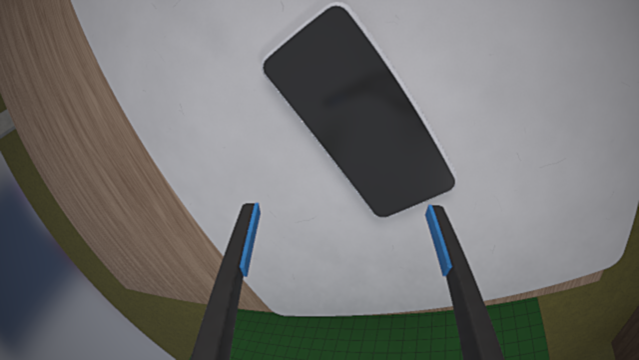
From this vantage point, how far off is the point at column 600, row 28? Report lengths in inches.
About 3.8 in.
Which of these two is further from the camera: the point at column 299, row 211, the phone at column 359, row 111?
The point at column 299, row 211.
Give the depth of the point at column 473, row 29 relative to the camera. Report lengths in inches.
About 5.1 in.
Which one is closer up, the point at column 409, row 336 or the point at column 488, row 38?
The point at column 488, row 38.
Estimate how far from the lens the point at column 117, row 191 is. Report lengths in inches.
About 12.2 in.
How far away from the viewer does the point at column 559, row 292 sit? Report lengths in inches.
About 39.0 in.
